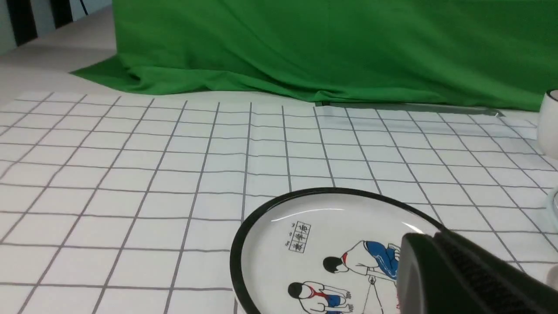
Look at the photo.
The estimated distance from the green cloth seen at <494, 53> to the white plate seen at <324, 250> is 0.48 m.
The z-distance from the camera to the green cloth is 0.61 m.
